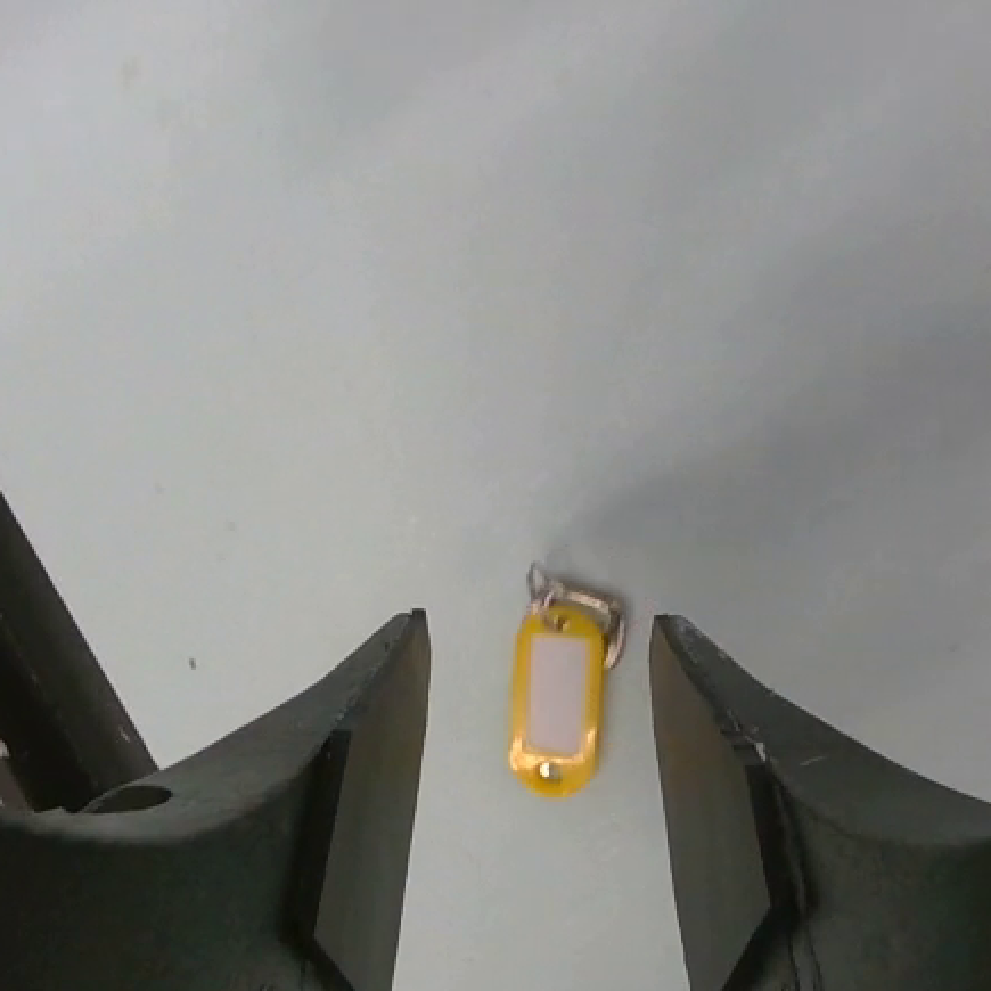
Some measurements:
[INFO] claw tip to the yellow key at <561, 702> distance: 7.6 cm
